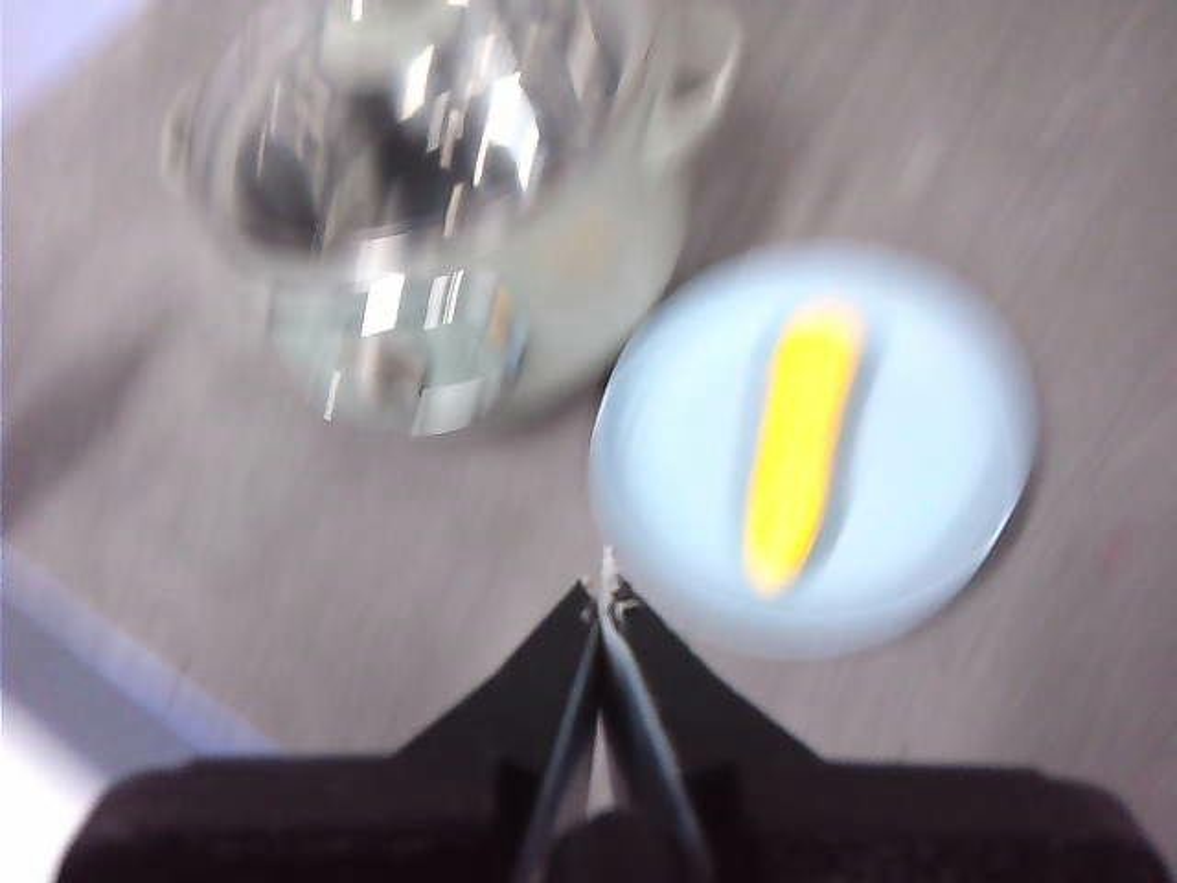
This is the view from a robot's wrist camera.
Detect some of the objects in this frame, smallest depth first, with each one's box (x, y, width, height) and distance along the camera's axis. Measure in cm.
1. shiny metal pot: [164, 0, 575, 434], 39.1 cm
2. yellow toy corn: [743, 300, 121, 298], 40.1 cm
3. light blue plate: [590, 245, 447, 412], 40.3 cm

